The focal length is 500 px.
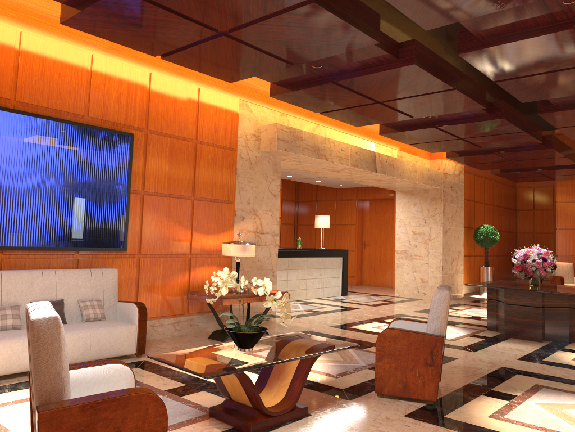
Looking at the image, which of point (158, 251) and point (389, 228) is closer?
point (158, 251)

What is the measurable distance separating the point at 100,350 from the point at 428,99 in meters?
5.04

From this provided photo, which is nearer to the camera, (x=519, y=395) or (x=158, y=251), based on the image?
(x=519, y=395)

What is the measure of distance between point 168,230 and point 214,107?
76.8 inches

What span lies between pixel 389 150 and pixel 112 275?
23.8ft

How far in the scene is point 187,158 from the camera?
22.6 feet

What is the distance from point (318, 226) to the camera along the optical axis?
1220 cm

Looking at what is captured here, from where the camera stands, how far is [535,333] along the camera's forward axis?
7.17 m

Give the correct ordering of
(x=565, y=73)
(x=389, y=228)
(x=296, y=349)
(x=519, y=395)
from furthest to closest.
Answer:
(x=389, y=228)
(x=565, y=73)
(x=519, y=395)
(x=296, y=349)

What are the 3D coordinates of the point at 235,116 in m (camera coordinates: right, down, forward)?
(-0.79, -1.21, 7.58)

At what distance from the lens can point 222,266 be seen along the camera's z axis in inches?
287

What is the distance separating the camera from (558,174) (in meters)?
13.0

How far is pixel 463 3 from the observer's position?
4.02 meters

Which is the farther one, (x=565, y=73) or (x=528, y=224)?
(x=528, y=224)

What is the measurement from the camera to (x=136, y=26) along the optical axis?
4677mm

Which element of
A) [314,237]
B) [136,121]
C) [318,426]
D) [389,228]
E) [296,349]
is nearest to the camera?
[318,426]

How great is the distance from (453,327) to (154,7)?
22.0 feet

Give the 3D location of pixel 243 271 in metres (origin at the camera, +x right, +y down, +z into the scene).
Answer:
(-0.68, 1.16, 7.66)

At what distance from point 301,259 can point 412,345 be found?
6.98m

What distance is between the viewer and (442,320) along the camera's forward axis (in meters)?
4.25

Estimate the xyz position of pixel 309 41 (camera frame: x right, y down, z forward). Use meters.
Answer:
(0.21, -1.52, 4.89)

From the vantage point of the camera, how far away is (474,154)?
10750 mm

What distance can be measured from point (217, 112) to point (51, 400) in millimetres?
5523
